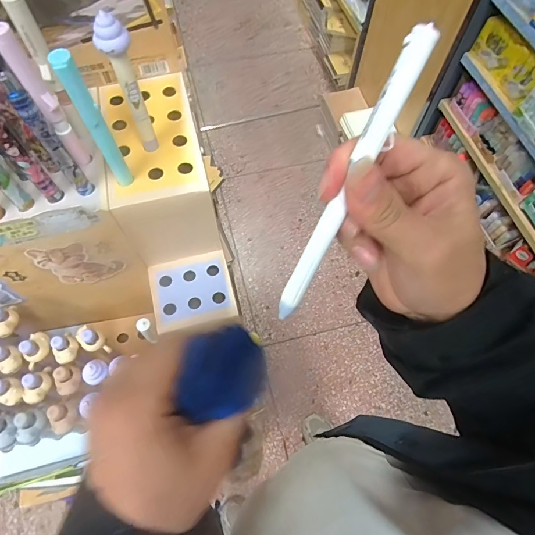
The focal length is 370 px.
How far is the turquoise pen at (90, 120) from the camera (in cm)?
22.2
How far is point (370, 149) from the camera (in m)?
0.18
